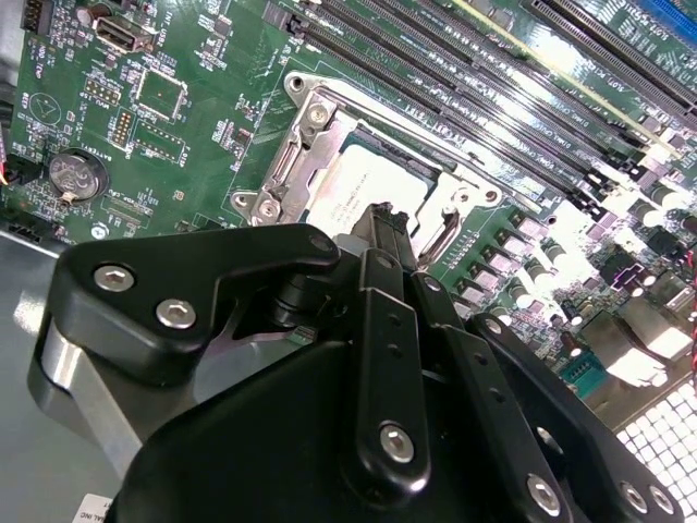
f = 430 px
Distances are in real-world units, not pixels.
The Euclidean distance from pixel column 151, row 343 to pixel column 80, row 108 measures 15 centimeters.
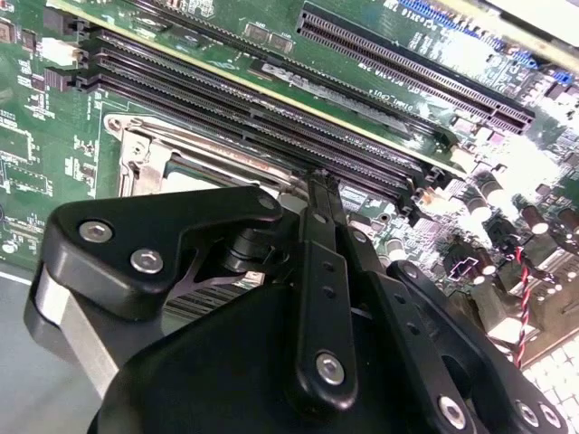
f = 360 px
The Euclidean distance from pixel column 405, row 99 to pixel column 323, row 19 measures 4 centimeters.
